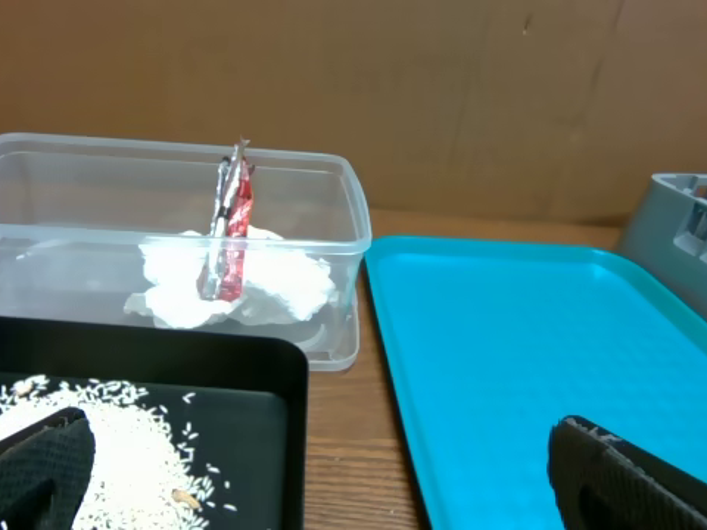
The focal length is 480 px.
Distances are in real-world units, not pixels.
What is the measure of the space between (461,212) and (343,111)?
0.682 ft

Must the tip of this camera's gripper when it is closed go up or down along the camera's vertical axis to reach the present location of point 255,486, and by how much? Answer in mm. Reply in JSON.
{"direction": "down", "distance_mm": 88}

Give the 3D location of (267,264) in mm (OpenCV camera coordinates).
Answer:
(-56, 0, 306)

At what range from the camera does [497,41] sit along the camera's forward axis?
0.537 metres

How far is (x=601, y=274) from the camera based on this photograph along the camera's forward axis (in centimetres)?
53.6

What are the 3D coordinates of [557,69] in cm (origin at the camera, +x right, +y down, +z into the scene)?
(23.1, -22.3, 55.8)

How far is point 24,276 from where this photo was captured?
29.3 cm

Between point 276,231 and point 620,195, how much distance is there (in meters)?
0.464

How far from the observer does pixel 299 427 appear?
27.5cm

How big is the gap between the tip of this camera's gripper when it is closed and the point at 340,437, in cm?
22.0

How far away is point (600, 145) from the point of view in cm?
61.2

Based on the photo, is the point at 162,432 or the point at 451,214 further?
the point at 451,214

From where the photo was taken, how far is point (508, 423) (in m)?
0.328

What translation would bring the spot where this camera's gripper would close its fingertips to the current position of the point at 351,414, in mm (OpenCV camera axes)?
(5, 66, 225)

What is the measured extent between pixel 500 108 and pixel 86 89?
0.485 meters

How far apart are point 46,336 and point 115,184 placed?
18.7 cm

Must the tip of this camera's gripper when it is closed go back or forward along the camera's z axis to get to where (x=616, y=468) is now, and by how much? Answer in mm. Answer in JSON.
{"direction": "back", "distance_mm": 17}

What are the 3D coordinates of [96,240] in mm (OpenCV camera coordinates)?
(-157, -15, 282)

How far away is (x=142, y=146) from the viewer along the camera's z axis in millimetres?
420

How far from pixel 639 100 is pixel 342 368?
19.67 inches

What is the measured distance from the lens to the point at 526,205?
648 mm

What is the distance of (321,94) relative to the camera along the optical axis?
0.554 metres

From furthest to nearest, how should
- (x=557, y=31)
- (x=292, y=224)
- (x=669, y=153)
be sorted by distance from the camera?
(x=669, y=153) → (x=557, y=31) → (x=292, y=224)

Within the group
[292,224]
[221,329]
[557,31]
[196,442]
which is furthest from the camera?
[557,31]

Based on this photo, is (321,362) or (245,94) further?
(245,94)

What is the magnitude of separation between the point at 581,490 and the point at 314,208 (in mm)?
409
